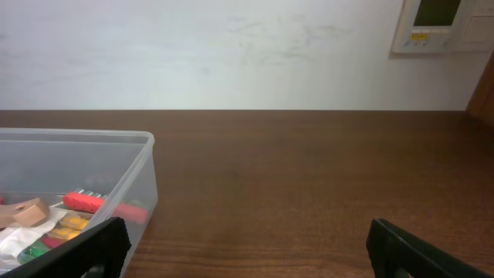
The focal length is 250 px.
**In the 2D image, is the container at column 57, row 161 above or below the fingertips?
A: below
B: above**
B

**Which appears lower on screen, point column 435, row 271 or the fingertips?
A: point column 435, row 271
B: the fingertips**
A

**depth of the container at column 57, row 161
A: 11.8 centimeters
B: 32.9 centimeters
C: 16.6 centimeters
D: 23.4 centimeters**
B

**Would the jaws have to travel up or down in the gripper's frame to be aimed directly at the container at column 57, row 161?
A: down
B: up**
A

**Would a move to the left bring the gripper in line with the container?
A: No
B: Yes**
B

